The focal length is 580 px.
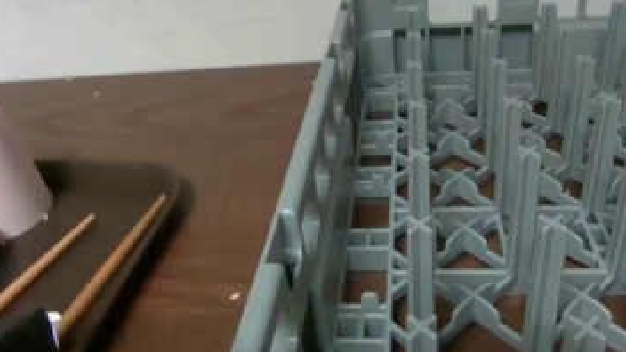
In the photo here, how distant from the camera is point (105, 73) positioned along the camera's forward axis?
655 mm

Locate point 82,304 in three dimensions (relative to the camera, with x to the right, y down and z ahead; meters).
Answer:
(-0.128, 0.072, 0.336)

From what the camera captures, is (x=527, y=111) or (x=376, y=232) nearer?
(x=376, y=232)

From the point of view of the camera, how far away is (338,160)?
0.331 metres

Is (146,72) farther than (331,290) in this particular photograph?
Yes

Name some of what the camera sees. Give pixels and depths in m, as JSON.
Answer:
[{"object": "rack", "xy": [593, 184], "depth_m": 0.337}]

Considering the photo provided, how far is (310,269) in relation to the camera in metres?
0.254

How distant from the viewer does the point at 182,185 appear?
16.81 inches

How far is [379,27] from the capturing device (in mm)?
506

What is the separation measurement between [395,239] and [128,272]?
161 mm

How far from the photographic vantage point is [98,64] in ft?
2.141

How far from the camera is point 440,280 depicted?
316 mm

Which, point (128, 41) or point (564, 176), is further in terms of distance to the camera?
point (128, 41)

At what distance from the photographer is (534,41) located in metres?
0.486

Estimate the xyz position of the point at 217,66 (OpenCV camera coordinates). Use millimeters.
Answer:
(-102, -120, 634)

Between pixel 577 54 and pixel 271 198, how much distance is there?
29.0 cm

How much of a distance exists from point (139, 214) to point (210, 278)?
0.086 meters

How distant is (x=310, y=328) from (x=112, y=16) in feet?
1.587
